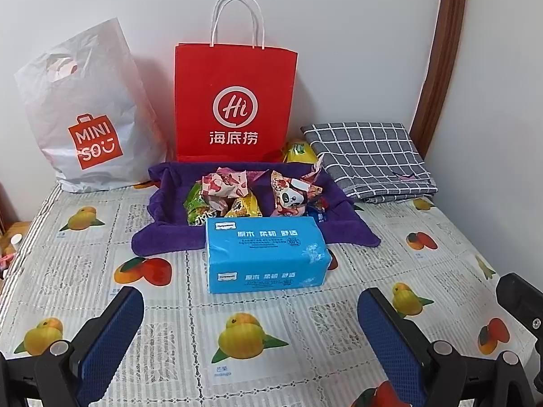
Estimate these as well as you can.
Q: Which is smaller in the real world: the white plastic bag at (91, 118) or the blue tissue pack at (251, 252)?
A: blue tissue pack
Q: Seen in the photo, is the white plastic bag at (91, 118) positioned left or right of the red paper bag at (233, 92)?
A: left
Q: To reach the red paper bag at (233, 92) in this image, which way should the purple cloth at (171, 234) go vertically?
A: up
